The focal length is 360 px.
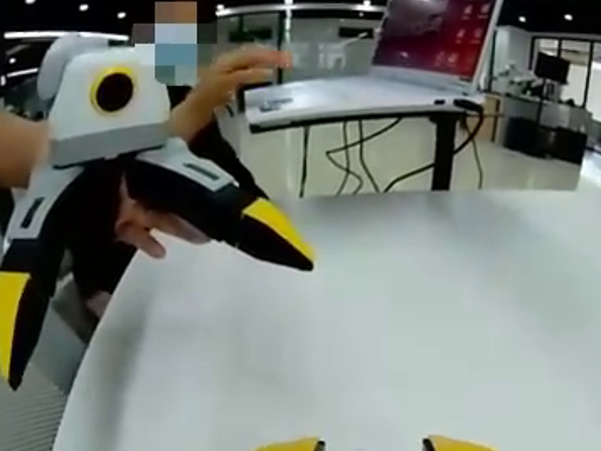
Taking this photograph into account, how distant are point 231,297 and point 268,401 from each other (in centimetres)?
12.0

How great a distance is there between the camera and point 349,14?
16.371 feet

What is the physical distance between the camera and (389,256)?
1.125 feet

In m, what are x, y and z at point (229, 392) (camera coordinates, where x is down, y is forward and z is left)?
(0.102, 0.205, 0.048)

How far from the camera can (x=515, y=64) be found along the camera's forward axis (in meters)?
4.915

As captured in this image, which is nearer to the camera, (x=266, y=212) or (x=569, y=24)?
(x=266, y=212)

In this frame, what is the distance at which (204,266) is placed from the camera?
0.352m

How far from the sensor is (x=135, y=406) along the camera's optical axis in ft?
0.642

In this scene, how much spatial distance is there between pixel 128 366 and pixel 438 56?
0.475 m

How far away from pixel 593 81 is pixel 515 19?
1704 mm

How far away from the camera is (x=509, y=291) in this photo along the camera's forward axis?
27.4cm

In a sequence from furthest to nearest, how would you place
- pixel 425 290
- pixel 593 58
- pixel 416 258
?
pixel 593 58 > pixel 416 258 > pixel 425 290

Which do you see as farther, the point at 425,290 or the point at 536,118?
the point at 536,118

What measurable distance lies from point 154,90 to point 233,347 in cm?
17.9

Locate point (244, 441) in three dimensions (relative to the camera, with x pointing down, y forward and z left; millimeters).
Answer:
(117, 171, 35)

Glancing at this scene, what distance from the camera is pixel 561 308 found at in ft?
0.797

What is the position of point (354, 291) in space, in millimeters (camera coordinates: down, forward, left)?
(56, 294, -45)

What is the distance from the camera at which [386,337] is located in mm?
240

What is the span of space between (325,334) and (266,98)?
31.0 cm

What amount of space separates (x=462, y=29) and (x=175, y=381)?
18.12 inches

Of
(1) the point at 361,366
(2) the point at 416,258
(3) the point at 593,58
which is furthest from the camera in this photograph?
(3) the point at 593,58

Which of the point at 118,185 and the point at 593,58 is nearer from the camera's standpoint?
the point at 118,185

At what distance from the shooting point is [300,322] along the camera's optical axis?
264 mm
